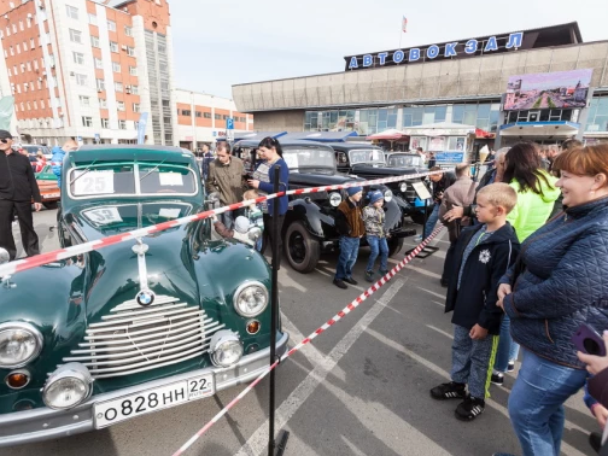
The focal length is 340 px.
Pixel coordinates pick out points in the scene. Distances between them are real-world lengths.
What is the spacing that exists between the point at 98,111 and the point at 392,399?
163 ft

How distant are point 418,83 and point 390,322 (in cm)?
3259

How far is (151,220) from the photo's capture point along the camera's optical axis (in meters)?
2.92

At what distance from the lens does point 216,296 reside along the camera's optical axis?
7.22 feet

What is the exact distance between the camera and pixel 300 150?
6.81m

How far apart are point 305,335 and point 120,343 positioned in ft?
6.48

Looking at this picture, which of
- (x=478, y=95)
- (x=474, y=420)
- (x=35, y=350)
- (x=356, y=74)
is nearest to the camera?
(x=35, y=350)

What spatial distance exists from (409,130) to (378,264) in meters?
28.5

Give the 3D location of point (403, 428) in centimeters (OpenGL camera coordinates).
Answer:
(69, -140, -233)

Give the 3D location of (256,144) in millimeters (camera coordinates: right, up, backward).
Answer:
(-1146, 2007, -8136)

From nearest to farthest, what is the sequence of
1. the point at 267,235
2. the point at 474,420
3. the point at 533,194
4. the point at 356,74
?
the point at 474,420, the point at 533,194, the point at 267,235, the point at 356,74

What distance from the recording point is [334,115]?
36.9 metres

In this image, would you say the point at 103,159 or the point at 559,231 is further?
the point at 103,159

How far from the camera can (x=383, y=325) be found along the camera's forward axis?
373cm

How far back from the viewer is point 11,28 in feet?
143

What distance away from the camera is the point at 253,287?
2.26 metres

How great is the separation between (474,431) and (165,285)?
2.30 metres

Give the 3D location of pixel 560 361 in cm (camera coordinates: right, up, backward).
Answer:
(117, -61, -154)

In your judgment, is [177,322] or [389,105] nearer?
[177,322]

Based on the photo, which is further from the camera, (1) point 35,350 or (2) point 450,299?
(2) point 450,299

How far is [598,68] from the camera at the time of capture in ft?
81.2

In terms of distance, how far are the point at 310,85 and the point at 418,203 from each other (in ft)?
112

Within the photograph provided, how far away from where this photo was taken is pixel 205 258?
2.41 meters
